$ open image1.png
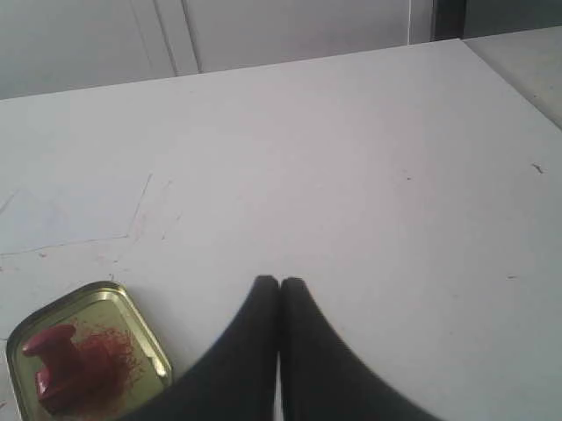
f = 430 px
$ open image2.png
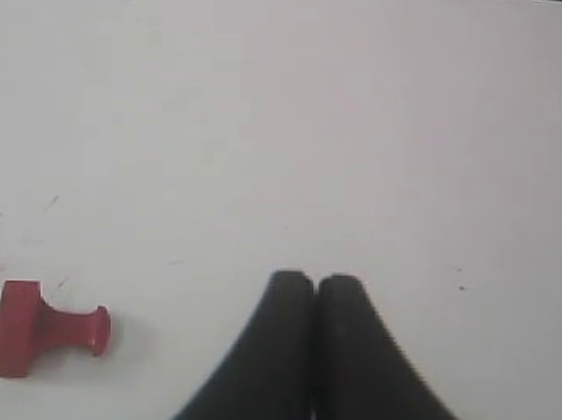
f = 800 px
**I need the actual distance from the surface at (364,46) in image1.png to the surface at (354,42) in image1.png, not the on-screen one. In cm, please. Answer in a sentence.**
The distance is about 2.4 cm.

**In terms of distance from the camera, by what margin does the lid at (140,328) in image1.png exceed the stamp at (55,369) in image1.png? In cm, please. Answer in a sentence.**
The lid at (140,328) in image1.png sits 4.9 cm further back.

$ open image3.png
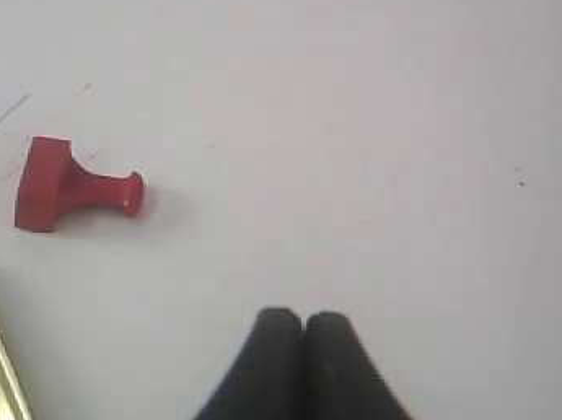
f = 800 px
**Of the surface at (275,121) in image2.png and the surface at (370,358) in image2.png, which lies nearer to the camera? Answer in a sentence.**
The closer one is the surface at (370,358) in image2.png.

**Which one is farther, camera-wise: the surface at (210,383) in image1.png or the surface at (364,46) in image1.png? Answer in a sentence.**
The surface at (364,46) in image1.png, it's more distant.

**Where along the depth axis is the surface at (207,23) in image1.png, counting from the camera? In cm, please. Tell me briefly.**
Estimated at 84.5 cm.

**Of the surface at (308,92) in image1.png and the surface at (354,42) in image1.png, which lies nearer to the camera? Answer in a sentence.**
The closer one is the surface at (308,92) in image1.png.

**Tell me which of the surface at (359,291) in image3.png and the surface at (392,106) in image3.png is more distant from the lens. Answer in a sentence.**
I'd go with the surface at (392,106) in image3.png.

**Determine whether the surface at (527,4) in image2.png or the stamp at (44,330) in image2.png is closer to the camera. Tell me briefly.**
Going with the stamp at (44,330) in image2.png.

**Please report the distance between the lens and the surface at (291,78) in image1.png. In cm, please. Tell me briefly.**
64.4 cm or so.

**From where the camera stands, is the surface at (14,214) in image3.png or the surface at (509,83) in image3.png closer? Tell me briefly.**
the surface at (14,214) in image3.png

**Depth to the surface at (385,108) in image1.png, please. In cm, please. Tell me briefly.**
53.3 cm.

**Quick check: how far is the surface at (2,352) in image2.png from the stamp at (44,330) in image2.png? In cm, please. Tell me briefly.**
approx 2.2 cm

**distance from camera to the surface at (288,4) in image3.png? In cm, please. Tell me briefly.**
Roughly 55.1 cm.

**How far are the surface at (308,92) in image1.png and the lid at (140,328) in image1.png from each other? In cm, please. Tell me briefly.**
About 39.5 cm.

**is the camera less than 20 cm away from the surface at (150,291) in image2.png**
nope

